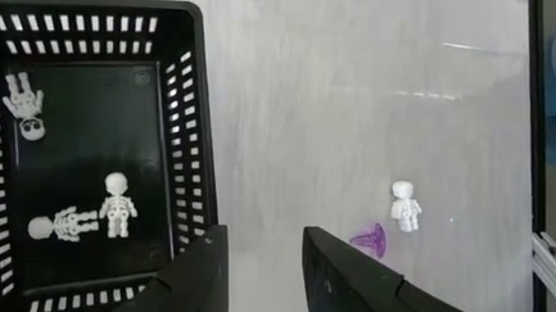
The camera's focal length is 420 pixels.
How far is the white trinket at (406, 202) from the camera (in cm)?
29.8
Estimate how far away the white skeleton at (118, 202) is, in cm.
22.7
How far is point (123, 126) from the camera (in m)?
0.23
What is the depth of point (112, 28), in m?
0.20
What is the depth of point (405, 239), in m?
0.30
